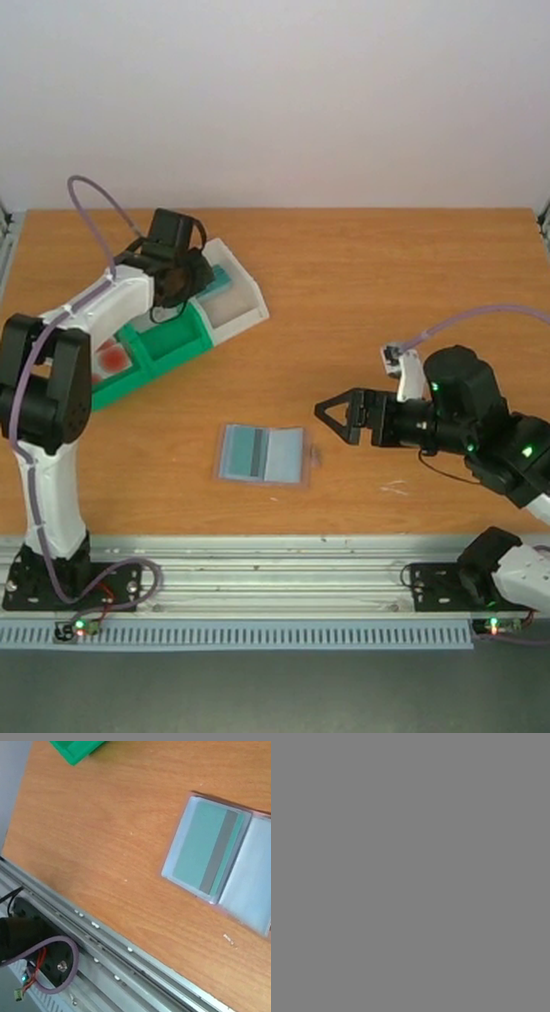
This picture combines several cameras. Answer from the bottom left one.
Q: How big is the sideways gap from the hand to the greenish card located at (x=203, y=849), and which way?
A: 7.3 cm right.
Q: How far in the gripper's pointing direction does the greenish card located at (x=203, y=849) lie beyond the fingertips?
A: 22.3 cm.
